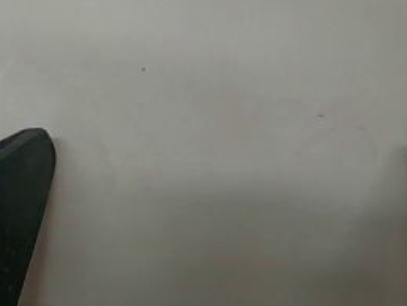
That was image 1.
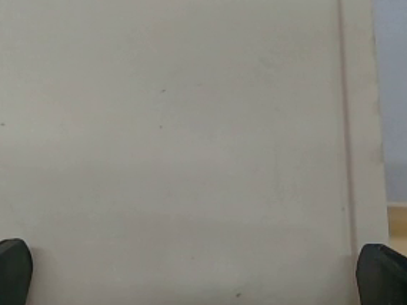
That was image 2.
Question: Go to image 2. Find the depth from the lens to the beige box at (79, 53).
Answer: 165mm

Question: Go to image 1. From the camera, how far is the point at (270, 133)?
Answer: 154mm

